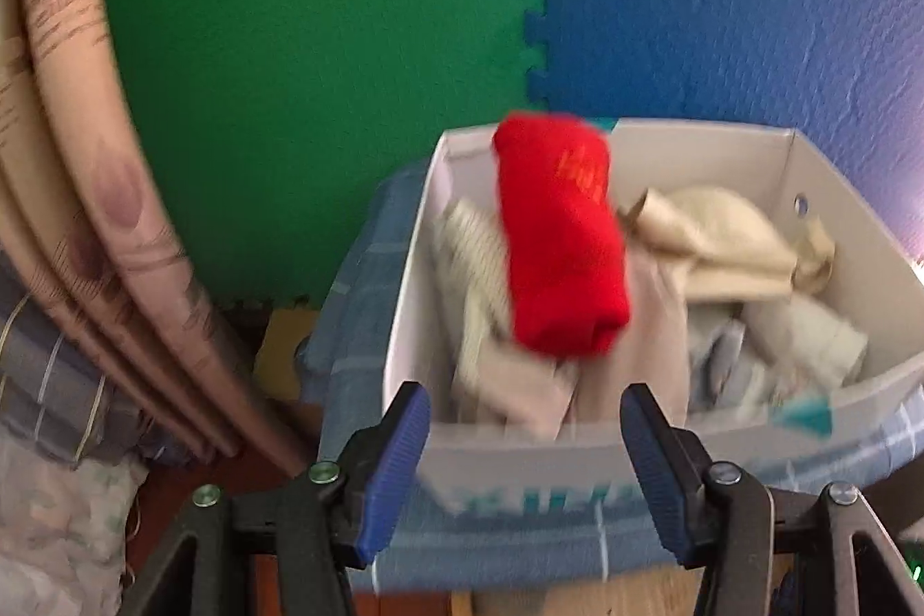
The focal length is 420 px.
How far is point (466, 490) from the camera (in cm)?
17.6
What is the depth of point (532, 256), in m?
0.181
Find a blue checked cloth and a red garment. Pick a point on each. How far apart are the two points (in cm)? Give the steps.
Blue checked cloth: pixel (436, 551), depth ≈ 19.2 cm
Red garment: pixel (566, 246), depth ≈ 17.2 cm
Gap in the image plane ≈ 17.5 cm
Depth gap = 19.2 - 17.2 = 2.0 cm
Total distance = √(gap in the image plane² + depth gap²) = √(17.5² + 2.0²) = 17.6 cm
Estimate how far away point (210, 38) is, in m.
0.363
